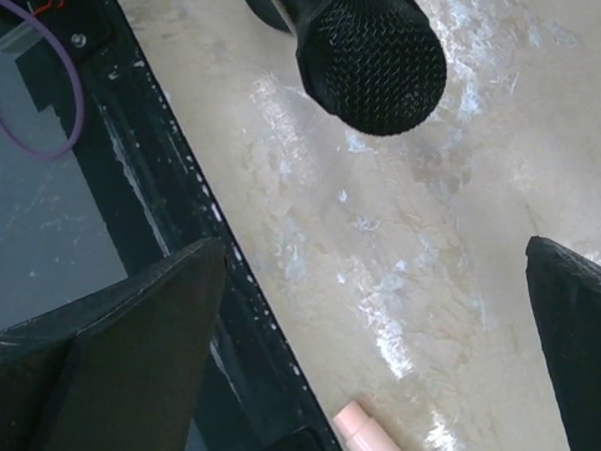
(1) Hey, if the robot just pushed the gripper straight forward, would it end up more than 40 millimetres off from the black microphone at column 373, row 66?
A) Yes
B) No
Solution: B
(2) To reach where the black microphone at column 373, row 66 sits, must the pink tube at column 373, row 447 move closer to the camera or farther from the camera?
A) closer
B) farther
Solution: A
(3) To get to the black microphone at column 373, row 66, what vertical direction in the photo does the pink tube at column 373, row 447 need to move in?
A) down
B) up
Solution: B
